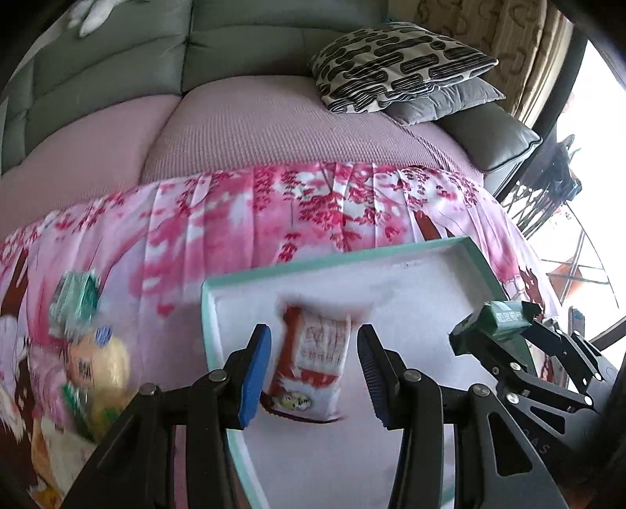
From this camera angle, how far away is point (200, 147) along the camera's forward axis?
31.5cm

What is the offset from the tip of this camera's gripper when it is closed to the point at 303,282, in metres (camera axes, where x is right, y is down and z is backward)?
(-0.007, -0.023, -0.075)

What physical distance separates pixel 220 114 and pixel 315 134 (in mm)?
199

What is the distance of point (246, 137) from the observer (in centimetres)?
33.4

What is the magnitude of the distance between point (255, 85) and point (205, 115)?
0.701 feet

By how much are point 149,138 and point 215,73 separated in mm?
381

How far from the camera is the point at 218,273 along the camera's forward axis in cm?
20.2

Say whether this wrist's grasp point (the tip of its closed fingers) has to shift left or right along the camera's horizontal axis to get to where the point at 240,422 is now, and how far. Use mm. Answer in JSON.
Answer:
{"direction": "left", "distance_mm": 22}

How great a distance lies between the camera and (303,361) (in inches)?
5.59

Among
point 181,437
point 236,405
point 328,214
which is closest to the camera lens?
point 236,405

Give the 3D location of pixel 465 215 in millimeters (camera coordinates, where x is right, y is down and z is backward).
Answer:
(243, -86, -319)

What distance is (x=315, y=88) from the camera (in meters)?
0.472

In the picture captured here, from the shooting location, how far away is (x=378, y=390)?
7.7 centimetres

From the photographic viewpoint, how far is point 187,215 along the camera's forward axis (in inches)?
9.15

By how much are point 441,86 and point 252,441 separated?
650 mm

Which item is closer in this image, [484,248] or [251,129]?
[484,248]

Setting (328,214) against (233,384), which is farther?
(328,214)

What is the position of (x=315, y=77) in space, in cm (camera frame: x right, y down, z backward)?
(0.8, -47.8, -45.8)

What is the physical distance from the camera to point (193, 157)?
304 millimetres

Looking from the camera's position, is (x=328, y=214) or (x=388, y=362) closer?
(x=388, y=362)

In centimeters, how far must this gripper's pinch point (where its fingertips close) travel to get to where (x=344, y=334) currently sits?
3.7

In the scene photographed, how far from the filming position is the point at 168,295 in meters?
0.183

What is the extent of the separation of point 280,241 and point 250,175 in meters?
0.112

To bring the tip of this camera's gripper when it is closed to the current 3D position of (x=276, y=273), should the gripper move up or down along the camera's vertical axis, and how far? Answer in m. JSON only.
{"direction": "up", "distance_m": 0.032}

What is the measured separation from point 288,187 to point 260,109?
249 mm

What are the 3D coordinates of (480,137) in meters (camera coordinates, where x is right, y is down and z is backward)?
(0.447, -0.350, -0.447)

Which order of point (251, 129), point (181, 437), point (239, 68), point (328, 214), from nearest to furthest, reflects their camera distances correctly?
1. point (181, 437)
2. point (328, 214)
3. point (251, 129)
4. point (239, 68)
